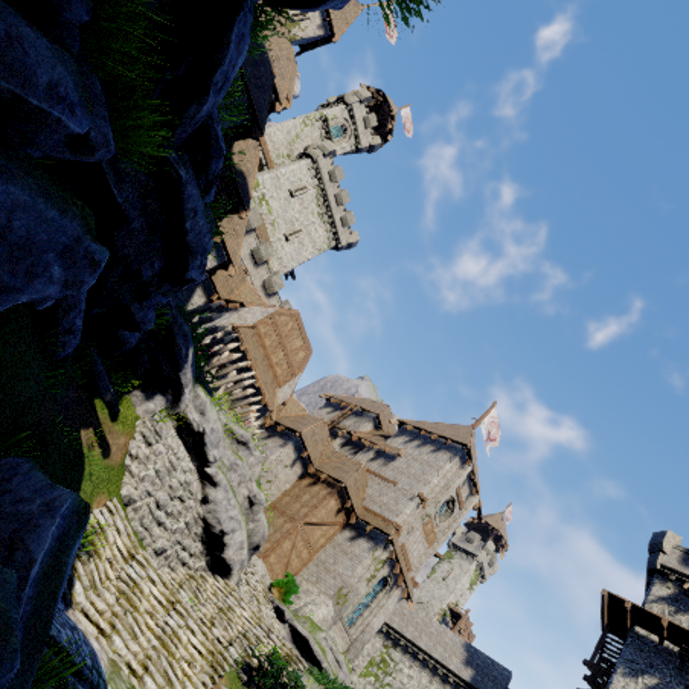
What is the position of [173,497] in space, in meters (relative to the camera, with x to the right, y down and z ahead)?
(-5.69, 5.16, 16.51)

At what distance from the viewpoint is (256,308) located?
91.2 feet

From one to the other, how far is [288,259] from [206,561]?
127ft

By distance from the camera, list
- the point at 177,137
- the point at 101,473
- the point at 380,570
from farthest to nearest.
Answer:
the point at 380,570 → the point at 101,473 → the point at 177,137

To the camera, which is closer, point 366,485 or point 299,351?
point 299,351

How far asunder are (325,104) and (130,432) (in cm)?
5622

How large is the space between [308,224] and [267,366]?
29330mm

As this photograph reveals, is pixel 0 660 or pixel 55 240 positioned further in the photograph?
pixel 55 240

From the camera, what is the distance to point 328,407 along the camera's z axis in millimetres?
44285

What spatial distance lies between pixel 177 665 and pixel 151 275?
363 inches

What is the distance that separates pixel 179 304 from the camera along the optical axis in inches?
576

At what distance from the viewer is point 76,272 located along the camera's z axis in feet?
21.3

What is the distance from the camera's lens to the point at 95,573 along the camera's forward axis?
458 inches

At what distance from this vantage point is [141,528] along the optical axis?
51.9ft

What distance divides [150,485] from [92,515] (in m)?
3.09

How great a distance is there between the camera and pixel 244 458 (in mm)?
19333

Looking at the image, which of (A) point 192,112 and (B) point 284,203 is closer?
(A) point 192,112

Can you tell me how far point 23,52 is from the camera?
15.1 ft

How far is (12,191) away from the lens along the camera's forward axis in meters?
5.28

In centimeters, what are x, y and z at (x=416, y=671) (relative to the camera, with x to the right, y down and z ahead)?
(588, 2630, 3786)

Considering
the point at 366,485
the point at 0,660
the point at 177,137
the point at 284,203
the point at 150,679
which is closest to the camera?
the point at 0,660

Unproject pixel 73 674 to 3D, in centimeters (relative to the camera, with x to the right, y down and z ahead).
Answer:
(-430, 529, 788)

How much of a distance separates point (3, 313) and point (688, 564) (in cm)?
3978
